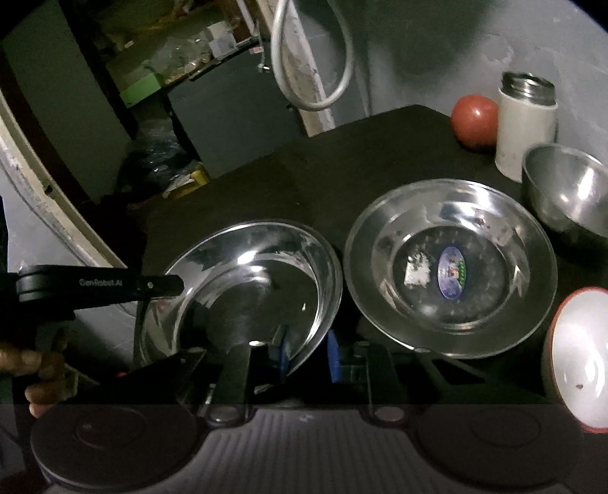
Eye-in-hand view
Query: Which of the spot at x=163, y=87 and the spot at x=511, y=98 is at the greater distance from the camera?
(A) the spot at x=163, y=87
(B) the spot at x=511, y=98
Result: (A) the spot at x=163, y=87
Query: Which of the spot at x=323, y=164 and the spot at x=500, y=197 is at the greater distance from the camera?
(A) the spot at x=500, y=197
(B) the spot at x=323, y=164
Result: (B) the spot at x=323, y=164
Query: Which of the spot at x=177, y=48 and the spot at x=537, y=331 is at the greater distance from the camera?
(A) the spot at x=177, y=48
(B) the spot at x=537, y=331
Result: (A) the spot at x=177, y=48
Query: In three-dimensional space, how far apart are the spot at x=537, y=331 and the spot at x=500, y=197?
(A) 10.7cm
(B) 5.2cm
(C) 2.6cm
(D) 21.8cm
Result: (A) 10.7cm
